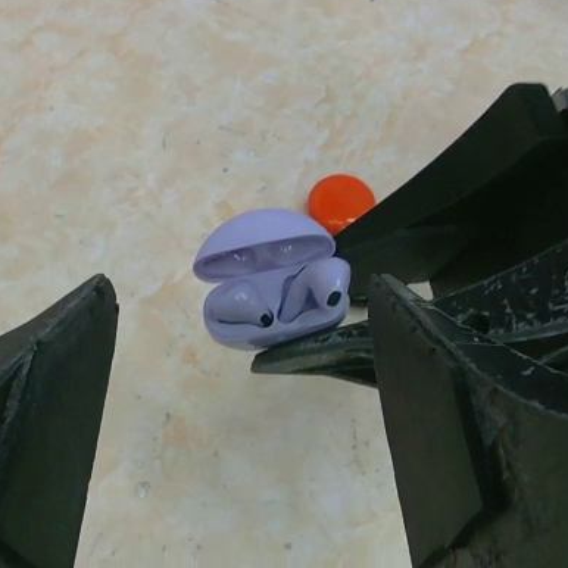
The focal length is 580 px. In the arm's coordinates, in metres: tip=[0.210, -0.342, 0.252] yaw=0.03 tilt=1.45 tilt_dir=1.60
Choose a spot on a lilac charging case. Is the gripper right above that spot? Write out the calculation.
Lilac charging case: at (259, 247)
Where the gripper would land: (261, 460)
Error right in the picture ≈ 0.004 m
Error up in the picture ≈ 0.027 m
Picture right, in the arm's axes = (cos(yaw), sin(yaw)) = (cos(0.03), sin(0.03)) = (1.000, 0.030)
Picture up, in the arm's axes = (-sin(yaw), cos(yaw)) = (-0.030, 1.000)
Move = error right × picture right + error up × picture up = 0.004 × (1.000, 0.030) + 0.027 × (-0.030, 1.000) = (0.003, 0.027) m
Target = tip + move = (0.210, -0.342) + (0.003, 0.027) = (0.213, -0.315) m
Length of the move = √(0.003² + 0.027²) = 0.027 m
Lined up (within 0.02 m)? 0.027 ≥ 0.02, so no
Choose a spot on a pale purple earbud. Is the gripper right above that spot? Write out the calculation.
Pale purple earbud: at (318, 287)
Where the gripper would land: (261, 460)
Error right in the picture ≈ 0.022 m
Error up in the picture ≈ 0.014 m
Picture right, in the arm's axes = (cos(yaw), sin(yaw)) = (cos(0.03), sin(0.03)) = (1.000, 0.030)
Picture up, in the arm's axes = (-sin(yaw), cos(yaw)) = (-0.030, 1.000)
Move = error right × picture right + error up × picture up = 0.022 × (1.000, 0.030) + 0.014 × (-0.030, 1.000) = (0.022, 0.015) m
Target = tip + move = (0.210, -0.342) + (0.022, 0.015) = (0.232, -0.327) m
Length of the move = √(0.022² + 0.015²) = 0.027 m
Lined up (within 0.02 m)? 0.027 ≥ 0.02, so no
